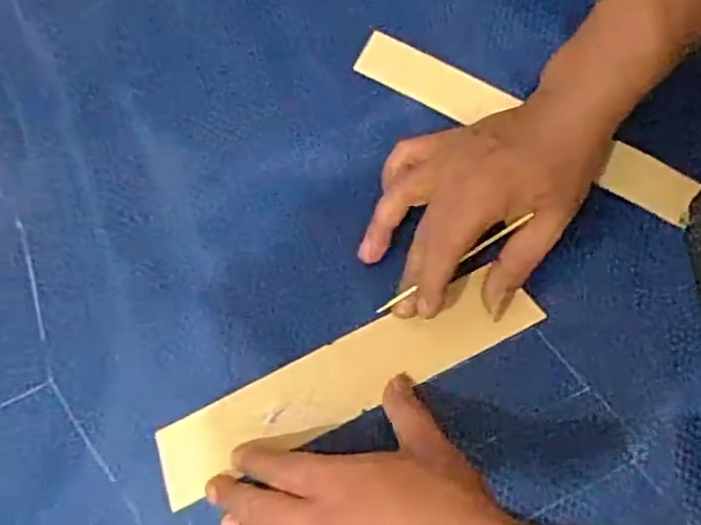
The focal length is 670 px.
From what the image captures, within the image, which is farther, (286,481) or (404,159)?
(404,159)

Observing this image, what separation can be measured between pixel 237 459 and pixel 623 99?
301 millimetres

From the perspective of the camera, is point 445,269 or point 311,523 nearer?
point 311,523

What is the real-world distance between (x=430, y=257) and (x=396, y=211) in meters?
0.035

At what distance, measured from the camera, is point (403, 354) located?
0.407 meters

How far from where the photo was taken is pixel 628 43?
367 mm

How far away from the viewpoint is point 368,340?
0.410 meters

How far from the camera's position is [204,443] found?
0.400 meters

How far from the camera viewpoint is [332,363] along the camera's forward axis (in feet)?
1.341

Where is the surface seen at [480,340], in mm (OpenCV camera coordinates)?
(79, 47, 407)

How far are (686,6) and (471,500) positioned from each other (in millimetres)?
277

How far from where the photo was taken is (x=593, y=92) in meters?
0.380

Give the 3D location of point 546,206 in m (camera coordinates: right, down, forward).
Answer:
(0.113, -0.032, 0.385)

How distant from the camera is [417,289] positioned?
1.297ft

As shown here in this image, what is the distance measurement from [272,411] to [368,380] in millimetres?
61

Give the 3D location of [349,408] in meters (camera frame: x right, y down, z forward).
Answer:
(-0.001, 0.088, 0.402)

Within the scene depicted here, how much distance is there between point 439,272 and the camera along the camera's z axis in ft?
1.252

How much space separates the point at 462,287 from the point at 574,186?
0.291 ft

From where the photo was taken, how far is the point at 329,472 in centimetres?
33.5

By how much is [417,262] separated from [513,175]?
0.076 meters

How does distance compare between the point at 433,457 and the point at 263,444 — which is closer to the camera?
the point at 433,457
